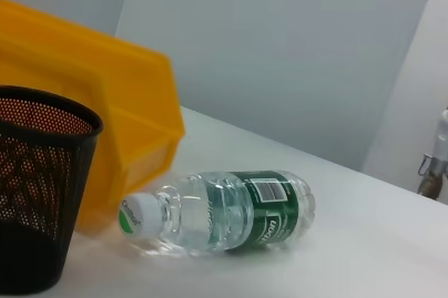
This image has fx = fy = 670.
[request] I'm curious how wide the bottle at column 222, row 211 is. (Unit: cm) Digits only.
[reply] 5.7
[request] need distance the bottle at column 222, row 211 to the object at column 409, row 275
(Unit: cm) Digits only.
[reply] 20.8
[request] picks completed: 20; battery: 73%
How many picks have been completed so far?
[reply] 20 picks have been completed.
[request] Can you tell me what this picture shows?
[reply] A clear plastic bottle with a green label lies on its side on a white surface, near a black mesh cup and a yellow-orange plastic bin.
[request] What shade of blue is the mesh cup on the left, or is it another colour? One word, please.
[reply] Black
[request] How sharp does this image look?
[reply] Slightly soft and blurry
